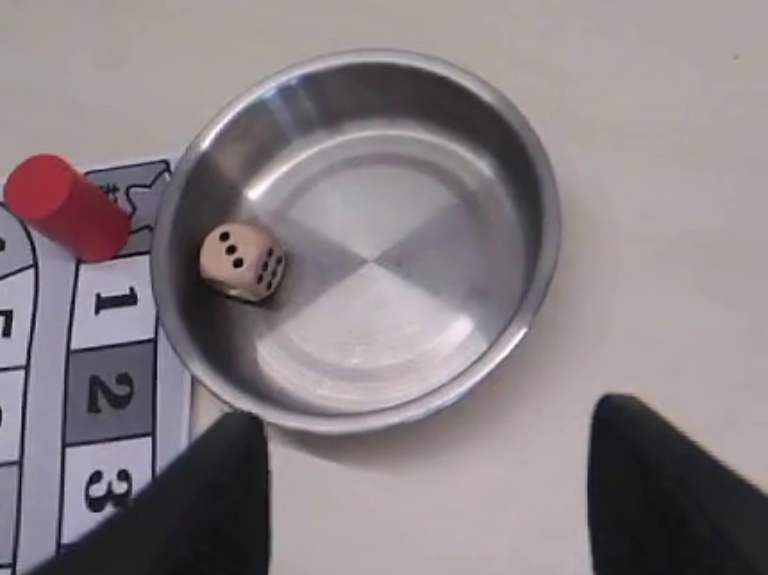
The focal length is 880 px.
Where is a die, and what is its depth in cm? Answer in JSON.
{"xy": [242, 258], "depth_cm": 39.4}
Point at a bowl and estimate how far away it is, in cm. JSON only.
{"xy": [400, 183], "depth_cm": 42.5}
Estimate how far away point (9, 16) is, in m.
0.522
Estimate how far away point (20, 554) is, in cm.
39.4
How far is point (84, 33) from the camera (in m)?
0.506
